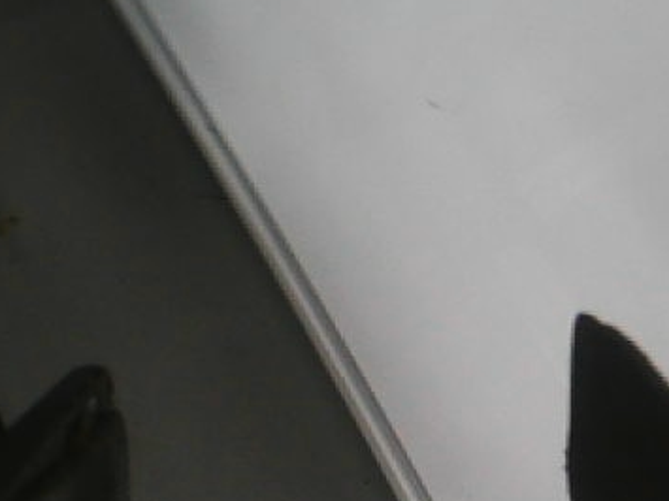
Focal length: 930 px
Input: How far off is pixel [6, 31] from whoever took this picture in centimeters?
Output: About 119.6 cm.
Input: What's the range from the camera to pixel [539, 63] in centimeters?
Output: About 37.0 cm.
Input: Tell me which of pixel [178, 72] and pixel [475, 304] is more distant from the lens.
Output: Pixel [178, 72].
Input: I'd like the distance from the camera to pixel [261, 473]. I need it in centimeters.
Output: About 104.9 cm.
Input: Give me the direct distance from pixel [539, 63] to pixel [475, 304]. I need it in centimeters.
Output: About 10.9 cm.
